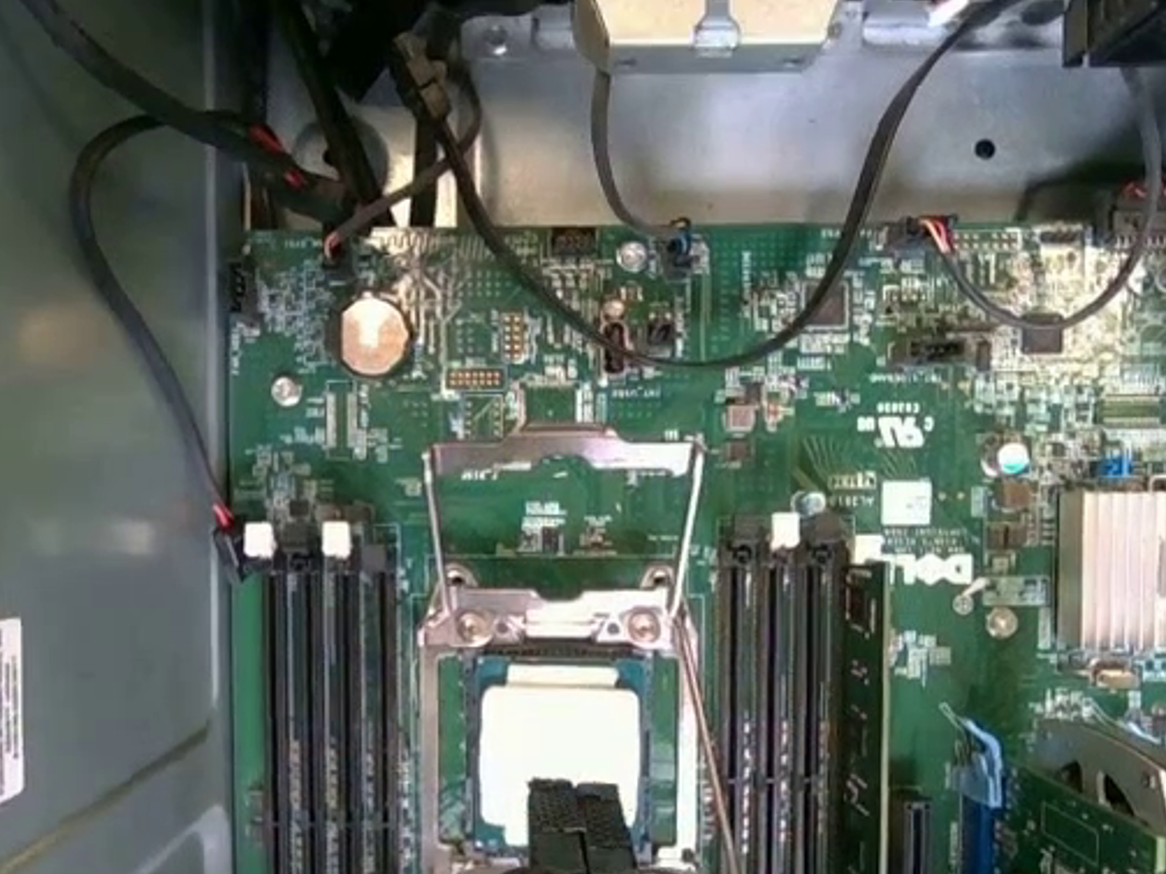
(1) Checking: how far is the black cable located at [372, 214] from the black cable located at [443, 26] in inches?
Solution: They're about 2.8 inches apart.
